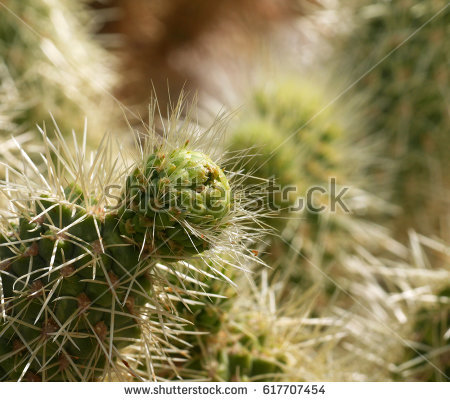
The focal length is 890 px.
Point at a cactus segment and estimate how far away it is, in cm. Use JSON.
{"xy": [175, 203], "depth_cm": 26.7}
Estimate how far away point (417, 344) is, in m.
0.381
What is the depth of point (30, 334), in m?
0.286
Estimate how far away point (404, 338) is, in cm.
39.1
